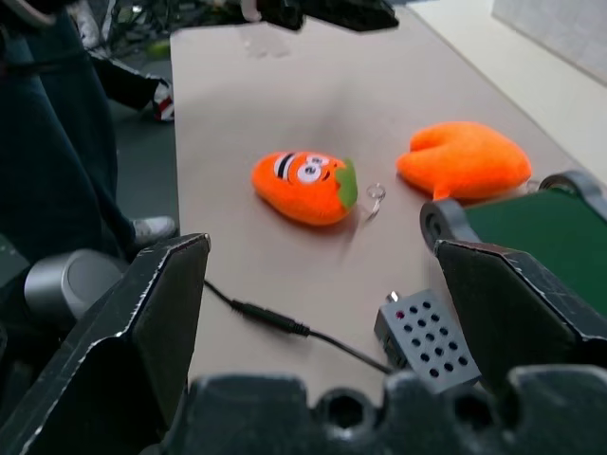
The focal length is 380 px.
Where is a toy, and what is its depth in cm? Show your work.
Position in the image: (304, 185)
Edge pixels: (255, 189), (357, 189)
Span in pixels = 357 - 255 = 102 px
Actual span: about 8.6 cm
Depth = focal length * actual span / span in pixels = 380 * 8.6 / 102 = 32.0 cm
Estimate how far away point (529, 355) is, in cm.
6.7
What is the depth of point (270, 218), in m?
0.321
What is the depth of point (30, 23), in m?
0.299
